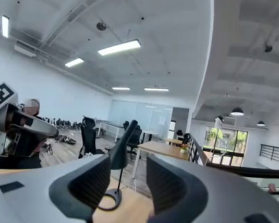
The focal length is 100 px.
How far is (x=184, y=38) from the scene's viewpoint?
2.388 meters

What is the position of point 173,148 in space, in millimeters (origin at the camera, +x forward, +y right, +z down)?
(2385, 828, 897)

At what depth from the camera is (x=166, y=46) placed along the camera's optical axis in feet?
9.378

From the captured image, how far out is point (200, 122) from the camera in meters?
5.937

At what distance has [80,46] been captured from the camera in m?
3.272

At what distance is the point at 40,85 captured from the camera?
3.393m

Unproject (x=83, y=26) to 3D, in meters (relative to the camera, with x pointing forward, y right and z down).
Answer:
(2.251, -1.613, -2.560)

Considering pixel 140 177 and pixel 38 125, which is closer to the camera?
pixel 38 125

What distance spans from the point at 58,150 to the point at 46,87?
3.413m

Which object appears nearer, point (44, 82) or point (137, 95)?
point (44, 82)

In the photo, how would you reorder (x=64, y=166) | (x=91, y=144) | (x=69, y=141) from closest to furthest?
(x=64, y=166) < (x=91, y=144) < (x=69, y=141)

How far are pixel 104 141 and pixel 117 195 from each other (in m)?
4.141

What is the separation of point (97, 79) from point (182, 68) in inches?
184.99

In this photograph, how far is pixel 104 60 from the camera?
4.289 m

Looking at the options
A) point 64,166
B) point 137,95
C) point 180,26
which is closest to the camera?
point 64,166

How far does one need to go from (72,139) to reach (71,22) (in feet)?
12.990

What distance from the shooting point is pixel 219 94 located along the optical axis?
14.962 feet

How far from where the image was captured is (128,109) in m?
6.248

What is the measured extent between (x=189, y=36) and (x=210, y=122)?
5.153 metres

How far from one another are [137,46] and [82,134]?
2.069 meters

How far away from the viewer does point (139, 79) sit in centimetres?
596.9

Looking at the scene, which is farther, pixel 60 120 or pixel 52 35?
pixel 60 120

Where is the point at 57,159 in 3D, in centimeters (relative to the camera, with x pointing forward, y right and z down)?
(186.0, -185.5, 115.7)
